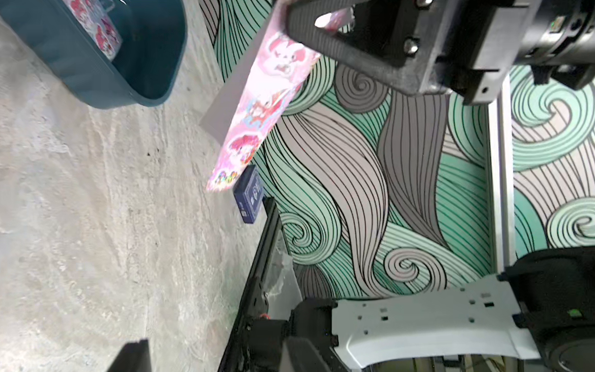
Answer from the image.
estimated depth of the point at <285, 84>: 20.7 centimeters
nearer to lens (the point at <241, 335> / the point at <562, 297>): the point at <562, 297>
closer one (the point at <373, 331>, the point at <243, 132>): the point at <243, 132>
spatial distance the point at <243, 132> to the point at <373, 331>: 33.5 centimeters
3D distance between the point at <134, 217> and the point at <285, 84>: 21.7 centimeters
